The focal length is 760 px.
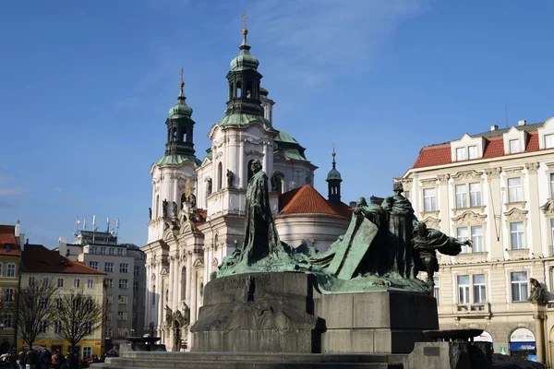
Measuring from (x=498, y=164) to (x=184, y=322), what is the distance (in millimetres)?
32560

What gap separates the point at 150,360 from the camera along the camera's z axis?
13.5 metres

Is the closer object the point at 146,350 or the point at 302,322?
the point at 302,322

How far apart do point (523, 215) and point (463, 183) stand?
11.9 feet

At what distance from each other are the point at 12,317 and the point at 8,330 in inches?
58.8

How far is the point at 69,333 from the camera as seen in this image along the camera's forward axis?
55281 millimetres

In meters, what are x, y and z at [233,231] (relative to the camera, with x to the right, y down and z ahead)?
(-3.35, 3.56, 57.69)

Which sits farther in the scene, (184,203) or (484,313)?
(184,203)

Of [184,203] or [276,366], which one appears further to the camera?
[184,203]

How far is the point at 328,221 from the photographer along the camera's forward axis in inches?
2216

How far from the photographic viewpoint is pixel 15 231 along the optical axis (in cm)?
6456

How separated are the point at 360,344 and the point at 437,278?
2934cm

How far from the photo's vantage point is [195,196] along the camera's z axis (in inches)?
2677

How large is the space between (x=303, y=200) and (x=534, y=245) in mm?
22901

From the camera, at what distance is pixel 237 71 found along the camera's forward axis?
61.8m

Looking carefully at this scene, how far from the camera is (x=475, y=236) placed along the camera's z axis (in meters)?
40.5

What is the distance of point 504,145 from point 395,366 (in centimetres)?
3115

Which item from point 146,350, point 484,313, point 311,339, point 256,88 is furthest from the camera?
point 256,88

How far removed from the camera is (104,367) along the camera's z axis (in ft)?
46.5

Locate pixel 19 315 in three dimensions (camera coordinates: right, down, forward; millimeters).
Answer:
(-18473, 9386, 54250)

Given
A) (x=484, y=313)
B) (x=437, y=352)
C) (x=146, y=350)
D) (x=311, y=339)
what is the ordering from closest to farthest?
1. (x=437, y=352)
2. (x=311, y=339)
3. (x=146, y=350)
4. (x=484, y=313)

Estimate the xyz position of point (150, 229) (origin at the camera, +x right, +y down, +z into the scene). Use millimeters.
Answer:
(-12444, 4422, 74562)

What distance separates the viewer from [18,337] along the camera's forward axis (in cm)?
6034
